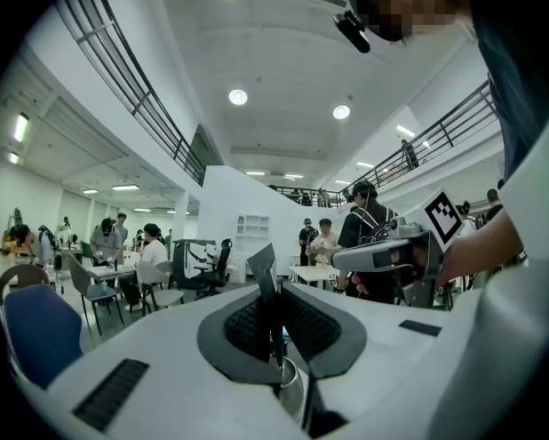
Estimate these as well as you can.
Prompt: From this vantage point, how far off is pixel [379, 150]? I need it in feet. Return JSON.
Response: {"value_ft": 17.9}

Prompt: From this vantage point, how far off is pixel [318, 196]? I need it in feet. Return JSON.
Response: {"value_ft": 25.2}

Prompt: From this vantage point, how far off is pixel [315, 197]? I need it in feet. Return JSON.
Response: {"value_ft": 25.4}

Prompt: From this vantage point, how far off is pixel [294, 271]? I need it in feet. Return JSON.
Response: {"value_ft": 6.1}

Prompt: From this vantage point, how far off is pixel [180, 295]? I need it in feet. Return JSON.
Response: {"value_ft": 4.4}

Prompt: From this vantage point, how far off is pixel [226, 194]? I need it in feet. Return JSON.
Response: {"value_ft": 15.3}

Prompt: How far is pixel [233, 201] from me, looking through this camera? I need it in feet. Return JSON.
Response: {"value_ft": 15.2}

